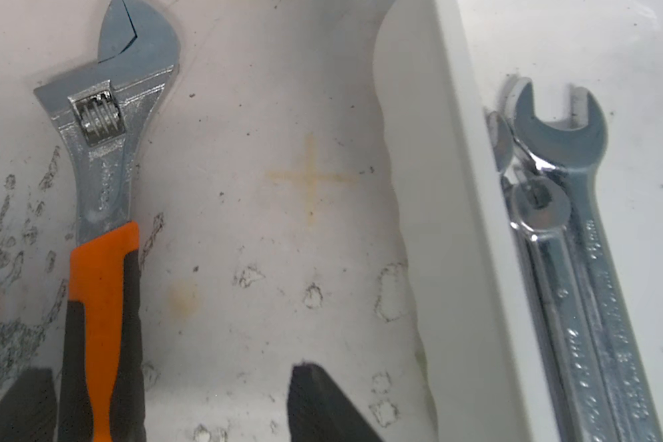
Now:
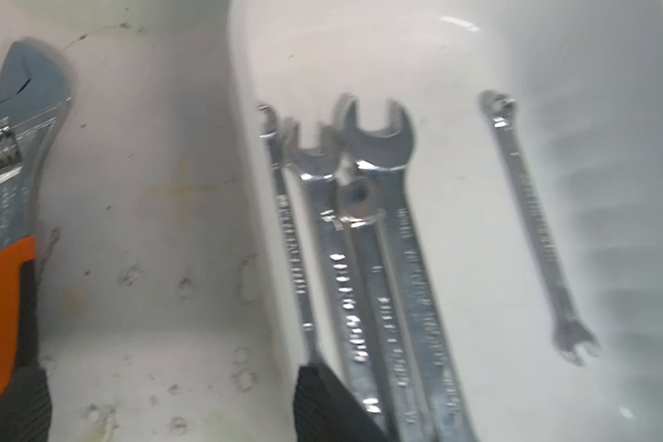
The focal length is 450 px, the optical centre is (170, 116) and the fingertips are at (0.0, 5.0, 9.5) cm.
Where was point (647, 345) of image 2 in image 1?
out of view
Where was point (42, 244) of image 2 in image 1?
[145, 231]
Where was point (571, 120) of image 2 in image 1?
out of view
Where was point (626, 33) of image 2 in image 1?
out of view
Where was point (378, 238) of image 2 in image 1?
[556, 256]
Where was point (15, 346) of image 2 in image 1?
[118, 352]
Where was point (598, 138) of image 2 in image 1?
out of view
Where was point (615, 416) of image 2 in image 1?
out of view
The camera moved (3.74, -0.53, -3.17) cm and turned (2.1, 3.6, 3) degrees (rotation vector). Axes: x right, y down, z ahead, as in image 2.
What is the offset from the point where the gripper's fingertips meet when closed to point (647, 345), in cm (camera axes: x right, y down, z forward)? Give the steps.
Same point in image 1: out of view, so can't triangulate
Estimated depth ≈ 18.6 cm
Right of the camera ≈ 19.8 cm
Down from the camera ≈ 8.8 cm
Offset = (right, down, depth) - fingertips = (19.8, 8.8, 18.6) - (0.0, 5.0, 9.5) = (19.8, 3.8, 9.1) cm
Would the fingertips close on that exact spot? no
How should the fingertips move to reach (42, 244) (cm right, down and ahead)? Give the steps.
Same point in image 1: (145, 231)
Lens distortion: small
With the camera's turn undone = (145, 231) rotated by (-2.1, -3.6, -3) degrees = (123, 251)
Shift in x = 123 - 42 = 81 px
Pixels from centre = 123 - 170 = -47 px
Depth = (focal length * move right - pixels from centre * move ahead) / shift = (450 * 3.74 - (-47) * (-3.17)) / 81 = (1683 - 148.99) / 81 = 1534.01 / 81 = 18.9 cm
Right of the camera ≈ -5.4 cm
Down from the camera ≈ 5.0 cm
Offset = (right, down, depth) - fingertips = (-5.4, 5.0, 18.9) - (0.0, 5.0, 9.5) = (-5.4, 0.0, 9.4) cm
Would the fingertips close on that exact spot? no
